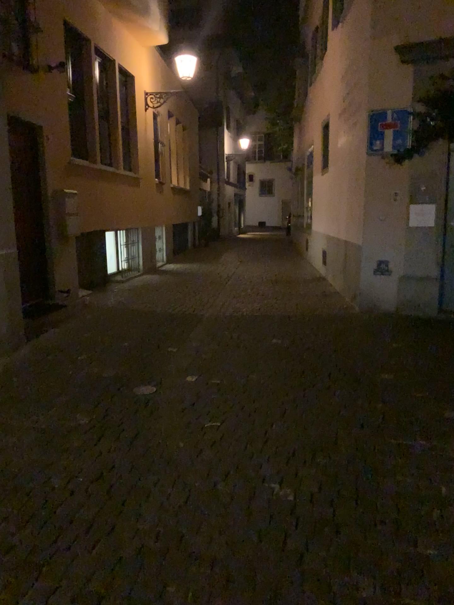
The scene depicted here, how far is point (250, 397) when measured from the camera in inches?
157

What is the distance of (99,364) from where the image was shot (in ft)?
15.4

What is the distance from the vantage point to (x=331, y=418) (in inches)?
141

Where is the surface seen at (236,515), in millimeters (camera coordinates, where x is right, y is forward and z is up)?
(52, 2514, -1096)

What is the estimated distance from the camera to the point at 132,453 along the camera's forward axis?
3.09 metres

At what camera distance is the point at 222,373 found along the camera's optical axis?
14.9 feet

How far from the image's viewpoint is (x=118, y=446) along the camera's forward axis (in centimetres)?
317

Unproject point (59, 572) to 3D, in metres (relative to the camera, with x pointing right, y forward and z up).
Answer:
(-0.69, 2.09, -1.15)

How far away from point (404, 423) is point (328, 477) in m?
0.91

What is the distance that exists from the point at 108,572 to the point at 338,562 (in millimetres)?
983

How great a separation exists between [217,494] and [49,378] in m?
2.17

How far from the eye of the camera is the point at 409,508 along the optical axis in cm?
254

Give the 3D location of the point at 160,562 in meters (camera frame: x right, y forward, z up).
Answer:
(-0.28, 2.17, -1.15)

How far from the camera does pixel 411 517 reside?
2.47 metres

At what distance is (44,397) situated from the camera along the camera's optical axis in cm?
387

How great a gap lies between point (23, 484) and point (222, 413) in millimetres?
1458
